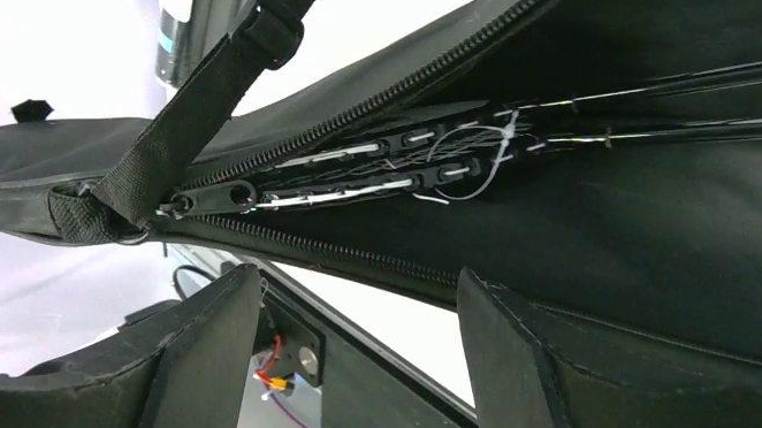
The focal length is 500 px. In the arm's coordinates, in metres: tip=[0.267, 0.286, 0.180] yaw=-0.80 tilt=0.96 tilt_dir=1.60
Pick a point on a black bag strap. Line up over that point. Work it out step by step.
Black bag strap: pixel (257, 47)
Spot straight below the gripper: (603, 182)
Gap right in the image ≈ -0.021 m
Gap up in the image ≈ 0.065 m
Image right, in the arm's axes = (cos(yaw), sin(yaw)) = (cos(-0.80), sin(-0.80)) = (0.697, -0.717)
Image up, in the arm's axes = (-sin(yaw), cos(yaw)) = (0.717, 0.697)
Move = gap right × image right + gap up × image up = -0.021 × (0.697, -0.717) + 0.065 × (0.717, 0.697) = (0.032, 0.060) m
Target = tip + move = (0.267, 0.286) + (0.032, 0.060) = (0.299, 0.346) m
Length of the move = √(0.032² + 0.060²) = 0.068 m
Lined up before the move (within 0.02 m)? 0.068 ≥ 0.02, so no
